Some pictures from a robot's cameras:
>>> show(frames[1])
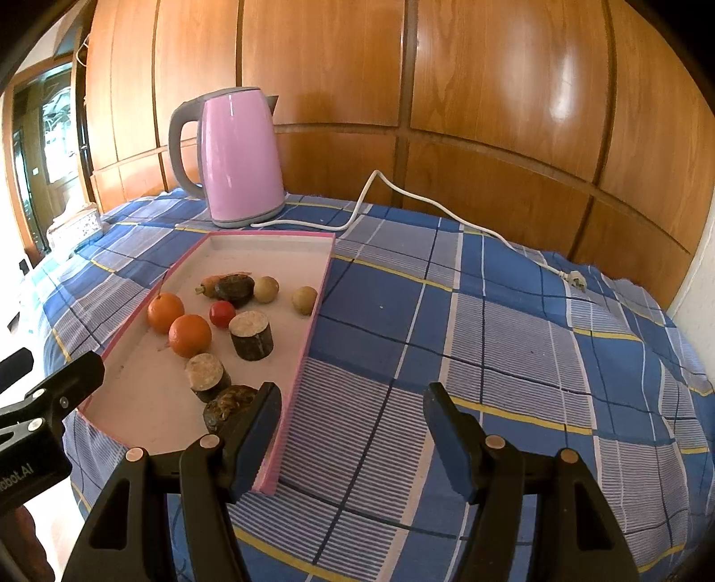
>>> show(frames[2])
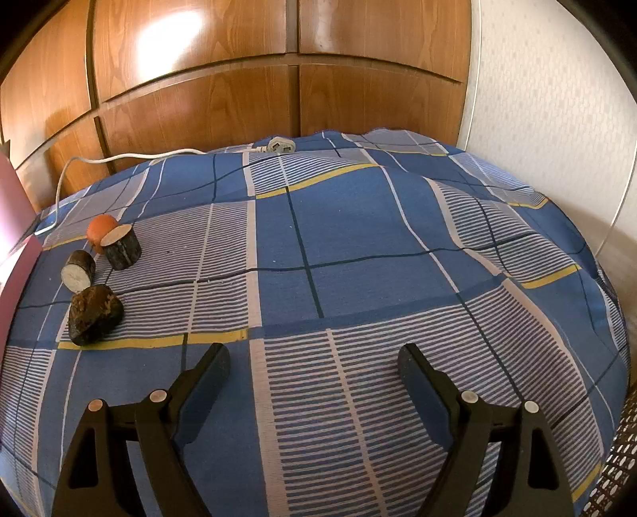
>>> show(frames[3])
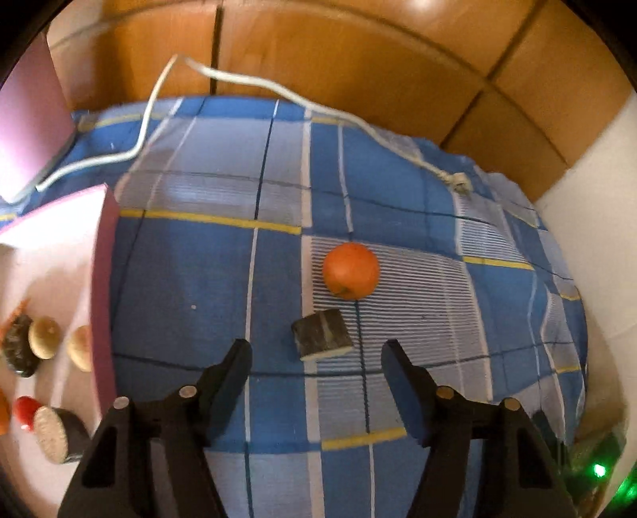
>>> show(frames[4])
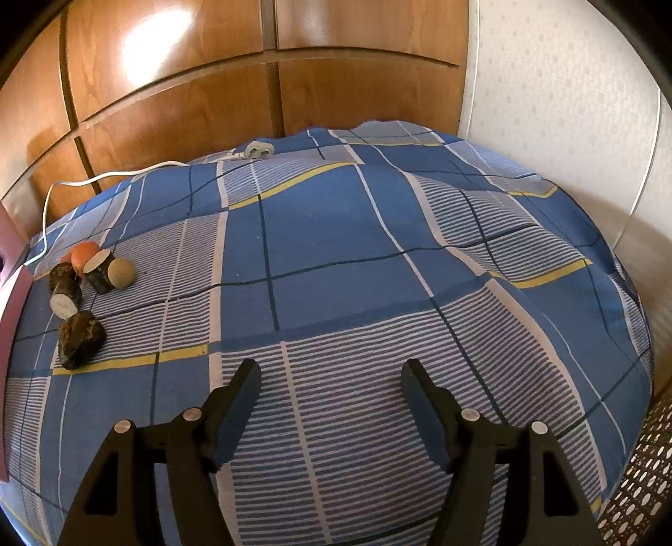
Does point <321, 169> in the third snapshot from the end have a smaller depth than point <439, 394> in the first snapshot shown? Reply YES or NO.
NO.
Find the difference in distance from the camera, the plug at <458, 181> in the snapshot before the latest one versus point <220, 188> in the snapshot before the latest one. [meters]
Roughly 0.079 m.
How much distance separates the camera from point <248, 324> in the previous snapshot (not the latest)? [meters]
Roughly 0.144 m.
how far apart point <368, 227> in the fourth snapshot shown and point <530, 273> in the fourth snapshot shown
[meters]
Roughly 0.135 m.
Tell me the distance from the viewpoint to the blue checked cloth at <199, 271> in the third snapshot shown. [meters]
Roughly 0.148 m.
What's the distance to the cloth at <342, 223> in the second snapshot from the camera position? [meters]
Roughly 0.192 m.
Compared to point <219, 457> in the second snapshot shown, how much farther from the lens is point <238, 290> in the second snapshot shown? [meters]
Roughly 0.067 m.
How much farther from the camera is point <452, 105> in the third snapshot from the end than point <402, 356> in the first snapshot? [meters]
0.138 m.
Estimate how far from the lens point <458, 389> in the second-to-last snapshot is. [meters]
Roughly 0.160 m.
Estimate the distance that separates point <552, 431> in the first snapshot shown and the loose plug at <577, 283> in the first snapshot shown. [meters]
Roughly 0.273 m.
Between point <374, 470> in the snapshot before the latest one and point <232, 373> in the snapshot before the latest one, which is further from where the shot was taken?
Point <374, 470> in the snapshot before the latest one.
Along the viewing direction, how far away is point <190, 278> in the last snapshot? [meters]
Roughly 0.164 m.
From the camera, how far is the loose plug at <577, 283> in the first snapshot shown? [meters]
Roughly 0.316 m.
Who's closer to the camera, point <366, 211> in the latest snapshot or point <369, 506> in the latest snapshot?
Point <369, 506> in the latest snapshot.
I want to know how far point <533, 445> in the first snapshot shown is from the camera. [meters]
Roughly 0.162 m.
